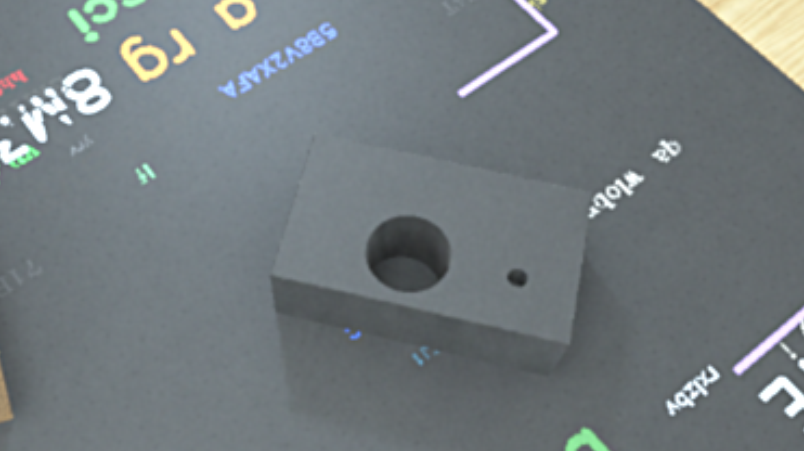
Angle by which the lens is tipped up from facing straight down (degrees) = 29
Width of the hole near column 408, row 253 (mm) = 37
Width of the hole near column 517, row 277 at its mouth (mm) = 9
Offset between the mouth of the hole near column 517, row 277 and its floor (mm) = 13
